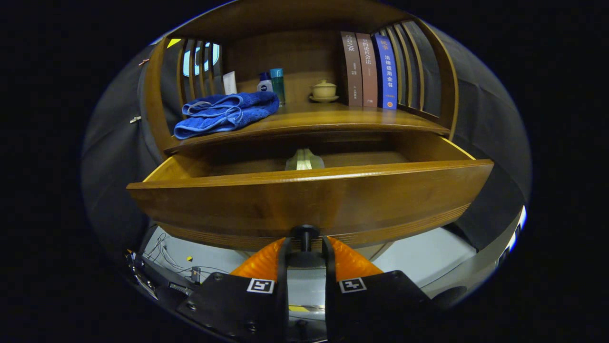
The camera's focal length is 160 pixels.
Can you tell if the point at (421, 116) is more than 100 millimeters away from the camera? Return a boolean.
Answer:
True
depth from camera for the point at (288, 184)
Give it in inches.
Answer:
4.2 inches
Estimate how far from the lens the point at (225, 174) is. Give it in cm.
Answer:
29.6 centimeters
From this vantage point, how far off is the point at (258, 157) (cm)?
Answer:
33.6 centimeters
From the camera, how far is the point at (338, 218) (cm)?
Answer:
12.8 centimeters
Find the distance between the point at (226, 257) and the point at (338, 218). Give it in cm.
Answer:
95.4 centimeters
